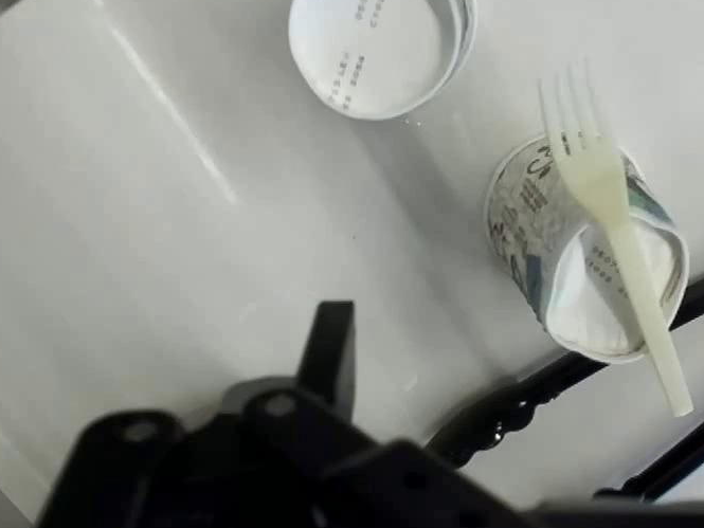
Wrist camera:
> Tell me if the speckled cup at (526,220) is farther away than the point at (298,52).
yep
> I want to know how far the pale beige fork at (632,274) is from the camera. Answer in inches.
11.5 inches
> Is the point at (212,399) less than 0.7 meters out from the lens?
yep
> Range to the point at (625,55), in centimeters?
37.4 centimeters
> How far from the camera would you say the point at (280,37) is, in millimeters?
388 millimeters
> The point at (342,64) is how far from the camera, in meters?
0.279 meters
